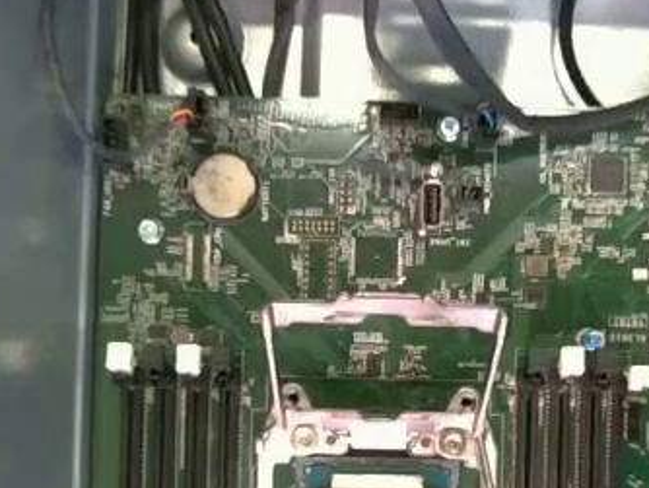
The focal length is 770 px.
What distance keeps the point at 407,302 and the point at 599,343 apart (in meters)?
0.062

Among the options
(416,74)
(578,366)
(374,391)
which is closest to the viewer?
(578,366)

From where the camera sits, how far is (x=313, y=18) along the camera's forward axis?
275mm

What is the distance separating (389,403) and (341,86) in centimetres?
10.9

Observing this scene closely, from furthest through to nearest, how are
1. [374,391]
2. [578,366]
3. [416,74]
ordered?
1. [416,74]
2. [374,391]
3. [578,366]

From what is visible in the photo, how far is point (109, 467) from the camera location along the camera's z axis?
0.798ft

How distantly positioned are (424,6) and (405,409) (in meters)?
0.120

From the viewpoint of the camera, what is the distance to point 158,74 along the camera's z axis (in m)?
0.277

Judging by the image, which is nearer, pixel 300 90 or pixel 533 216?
pixel 533 216

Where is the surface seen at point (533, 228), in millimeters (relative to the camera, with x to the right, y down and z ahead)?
(68, -5, 248)

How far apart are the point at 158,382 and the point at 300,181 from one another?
0.077 m

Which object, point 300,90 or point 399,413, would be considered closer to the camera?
point 399,413

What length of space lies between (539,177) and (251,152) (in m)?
0.093

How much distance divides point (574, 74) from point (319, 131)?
87mm

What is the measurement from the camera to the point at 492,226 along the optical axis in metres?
0.248

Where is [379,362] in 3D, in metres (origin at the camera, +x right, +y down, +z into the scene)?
(0.018, 0.038, 0.244)

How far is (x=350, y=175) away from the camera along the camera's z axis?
25.3 centimetres

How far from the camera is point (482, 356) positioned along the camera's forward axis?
243 mm

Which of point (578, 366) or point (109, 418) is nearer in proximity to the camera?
point (578, 366)

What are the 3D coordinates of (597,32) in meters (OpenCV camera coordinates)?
(0.094, -0.073, 0.268)

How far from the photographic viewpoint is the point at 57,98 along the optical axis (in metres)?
0.229

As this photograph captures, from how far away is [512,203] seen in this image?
9.80 inches

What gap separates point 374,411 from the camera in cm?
24.2
